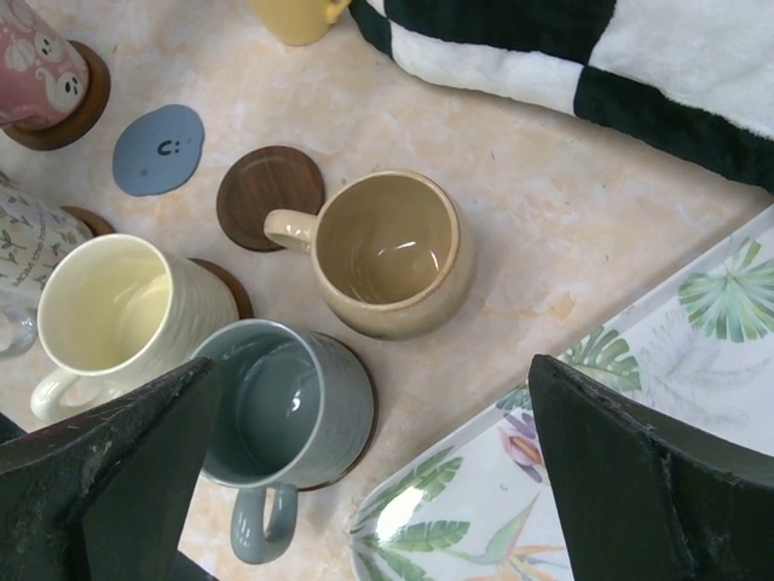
What's the along-axis gap between the gripper tips and the yellow cup at pixel (292, 24)?
Answer: Approximately 361 millimeters
what's the forward distance to the checkered pillow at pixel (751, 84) from the fingertips along the approach axis
Answer: Approximately 182 millimeters
Tell me how far into the scene the white ribbed mug sits, measured from the camera.
Answer: Approximately 393 millimeters
how far do the fingers have to go forward to get to the brown wooden coaster at pixel (271, 182)
Answer: Approximately 257 millimeters
Check whether the end effector's approach axis comes within 40 millimeters of the yellow cup at pixel (292, 24). Return a boolean.
Answer: False
which way to nudge the arm for the checkered pillow, left or right
Answer: Right
